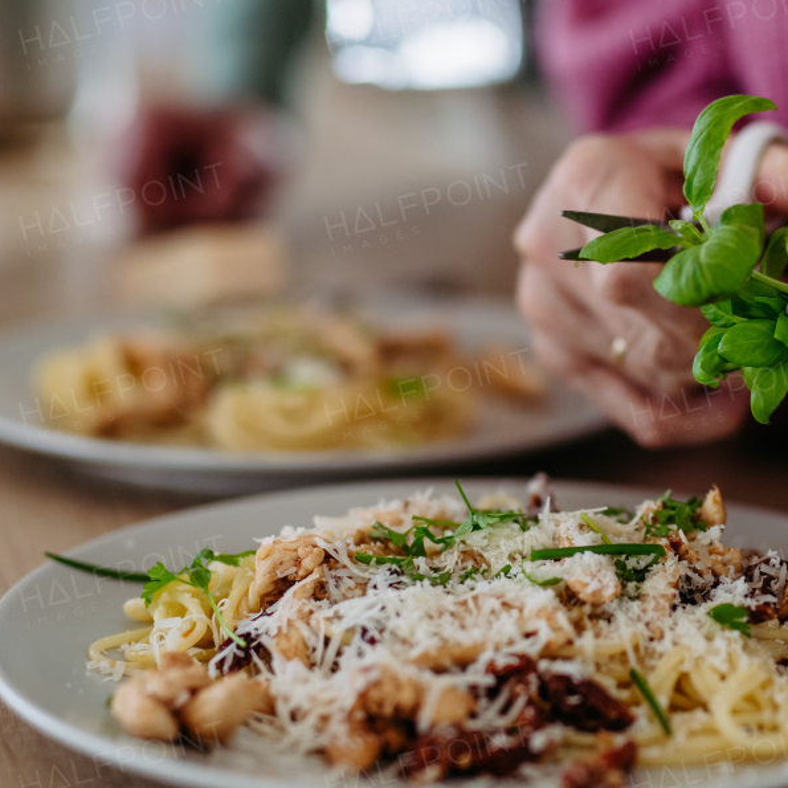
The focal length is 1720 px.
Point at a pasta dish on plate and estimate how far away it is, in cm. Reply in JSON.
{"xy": [506, 646], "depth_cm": 43.6}
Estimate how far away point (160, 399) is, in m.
0.746
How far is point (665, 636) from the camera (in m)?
0.457
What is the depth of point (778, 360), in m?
0.467
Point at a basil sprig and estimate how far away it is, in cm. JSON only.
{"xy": [730, 268], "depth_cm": 44.7}
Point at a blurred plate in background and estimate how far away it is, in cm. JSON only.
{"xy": [208, 470], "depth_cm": 66.8}
